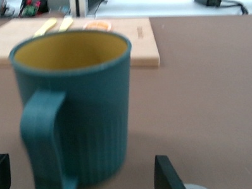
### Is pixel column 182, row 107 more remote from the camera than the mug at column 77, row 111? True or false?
true

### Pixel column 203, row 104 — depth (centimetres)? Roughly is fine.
Close to 28 centimetres.

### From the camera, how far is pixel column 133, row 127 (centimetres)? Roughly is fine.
Roughly 24 centimetres.

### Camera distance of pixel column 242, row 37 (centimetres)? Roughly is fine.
Estimated at 48 centimetres.

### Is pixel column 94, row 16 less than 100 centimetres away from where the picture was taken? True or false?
true

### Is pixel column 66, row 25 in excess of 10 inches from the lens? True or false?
true

